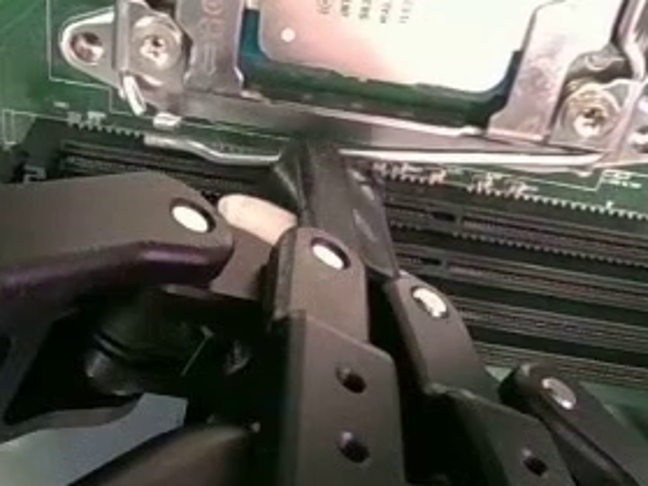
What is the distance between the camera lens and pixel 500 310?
18.1 cm

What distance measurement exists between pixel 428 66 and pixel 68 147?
0.211 feet

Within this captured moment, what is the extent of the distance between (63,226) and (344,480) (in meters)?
0.040

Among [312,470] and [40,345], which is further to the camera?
[40,345]

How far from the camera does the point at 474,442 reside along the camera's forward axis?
0.317 feet

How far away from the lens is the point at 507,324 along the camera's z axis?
0.184 m

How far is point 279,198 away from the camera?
14.6 cm

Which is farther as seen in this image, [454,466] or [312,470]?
[454,466]

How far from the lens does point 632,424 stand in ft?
0.649

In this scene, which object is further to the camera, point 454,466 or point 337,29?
point 337,29

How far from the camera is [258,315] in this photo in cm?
11.0

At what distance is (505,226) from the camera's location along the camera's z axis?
16.9 centimetres

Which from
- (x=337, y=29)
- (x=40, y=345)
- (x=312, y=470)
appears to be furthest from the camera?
(x=337, y=29)

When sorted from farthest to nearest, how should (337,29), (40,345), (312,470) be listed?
1. (337,29)
2. (40,345)
3. (312,470)

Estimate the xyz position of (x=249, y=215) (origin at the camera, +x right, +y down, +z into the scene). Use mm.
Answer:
(-10, -4, 125)

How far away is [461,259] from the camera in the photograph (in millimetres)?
174

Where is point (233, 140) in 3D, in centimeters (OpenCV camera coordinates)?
(-1.6, -1.8, 16.3)

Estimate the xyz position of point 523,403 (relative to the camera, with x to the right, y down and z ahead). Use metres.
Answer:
(0.025, 0.020, 0.119)

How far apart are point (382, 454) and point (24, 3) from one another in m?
0.104

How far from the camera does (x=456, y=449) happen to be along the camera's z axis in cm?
10.0

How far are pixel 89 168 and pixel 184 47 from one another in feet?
0.101

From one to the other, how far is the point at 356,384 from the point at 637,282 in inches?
3.84
